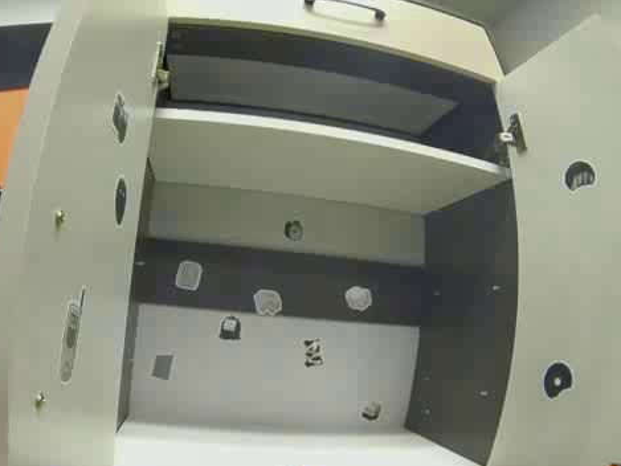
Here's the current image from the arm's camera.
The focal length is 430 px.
<question>I want to know how far the shoe cabinet at (297, 151) is from the handle at (343, 5).
[A] 23.3 inches [B] 11.8 inches</question>
<answer>[B] 11.8 inches</answer>
<question>I'd like to know the distance between the spot at pixel (78, 434) and the spot at pixel (392, 262).
[A] 44.9 inches [B] 22.3 inches</question>
<answer>[B] 22.3 inches</answer>
<question>Which object, the spot at pixel (78, 434) or the shoe cabinet at (297, 151), has more distance to the camera?
[A] the shoe cabinet at (297, 151) [B] the spot at pixel (78, 434)</question>
<answer>[A] the shoe cabinet at (297, 151)</answer>
<question>Say the depth of the spot at pixel (392, 262).
[A] 50.7 inches [B] 27.1 inches</question>
<answer>[B] 27.1 inches</answer>
<question>Can you measure the spot at pixel (73, 155) to the spot at pixel (163, 319)?
[A] 16.7 inches [B] 33.9 inches</question>
<answer>[A] 16.7 inches</answer>
<question>The handle at (343, 5) is how far from the camera?
[A] 22.7 inches [B] 33.4 inches [C] 15.4 inches</question>
<answer>[A] 22.7 inches</answer>
<question>What's the as-the-crow-flies distance from the spot at pixel (295, 85) to the spot at pixel (366, 3)?
[A] 19.8 inches [B] 12.7 inches [C] 8.1 inches</question>
<answer>[C] 8.1 inches</answer>
